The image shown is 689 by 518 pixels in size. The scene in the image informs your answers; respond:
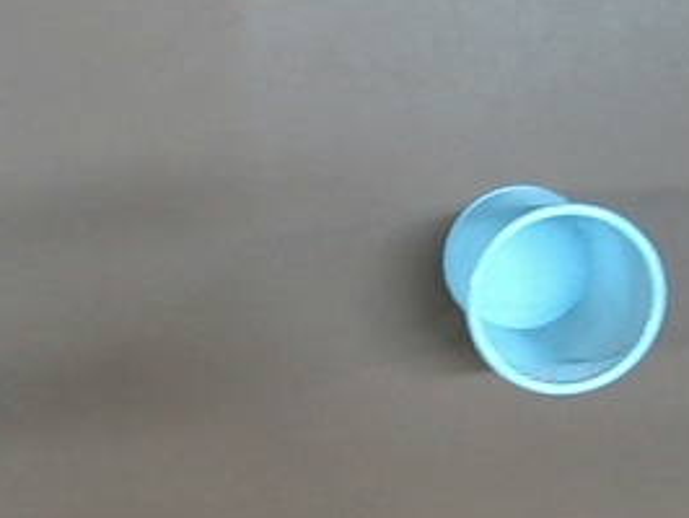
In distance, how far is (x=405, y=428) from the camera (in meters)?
0.576

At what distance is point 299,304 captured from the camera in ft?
1.842

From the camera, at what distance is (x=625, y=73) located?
21.38 inches

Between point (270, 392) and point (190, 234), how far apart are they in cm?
10.1

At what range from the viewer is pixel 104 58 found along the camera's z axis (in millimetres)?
535

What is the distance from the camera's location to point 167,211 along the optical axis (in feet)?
1.805

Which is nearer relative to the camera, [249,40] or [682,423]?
[249,40]

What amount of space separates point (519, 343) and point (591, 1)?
0.602 ft

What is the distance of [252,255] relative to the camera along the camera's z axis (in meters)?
0.556

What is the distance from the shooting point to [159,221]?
55.1cm

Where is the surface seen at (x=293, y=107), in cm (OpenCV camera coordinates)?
(-2.8, -8.2, 54.2)

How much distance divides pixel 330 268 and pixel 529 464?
0.162 metres

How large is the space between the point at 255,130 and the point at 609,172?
193 millimetres

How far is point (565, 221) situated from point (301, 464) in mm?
202

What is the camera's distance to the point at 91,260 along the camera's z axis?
554mm

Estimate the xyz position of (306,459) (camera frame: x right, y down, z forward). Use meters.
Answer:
(-0.022, 0.116, 0.578)

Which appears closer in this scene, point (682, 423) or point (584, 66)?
point (584, 66)

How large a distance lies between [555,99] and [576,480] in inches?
8.53

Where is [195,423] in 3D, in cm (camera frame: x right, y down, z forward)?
(-8.6, 9.5, 57.3)

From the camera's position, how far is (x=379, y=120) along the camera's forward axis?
544 mm
